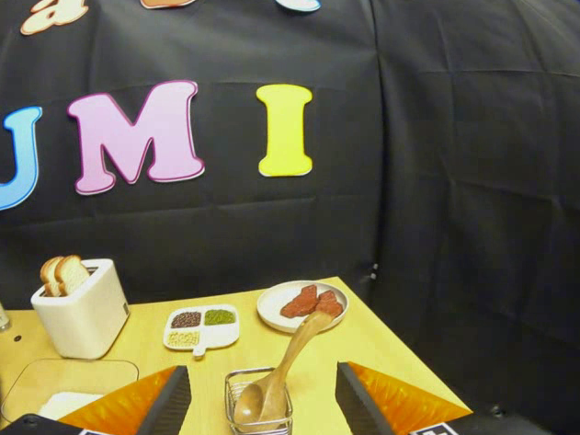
How far from the camera would you say the surface at [87, 235] is? A rough figure will do. Reply in plain English. -> Around 65cm.
Depth estimate for the surface at [485, 177], please. A rough figure will do. Reply in plain English. -> It's roughly 66cm from the lens.
the camera and the surface at [96, 366] less than 68cm apart? (Y/N) -> Y
How far does the camera sit from the surface at [185, 107]? A rough figure will do. Reply in plain English. -> Approximately 69cm.
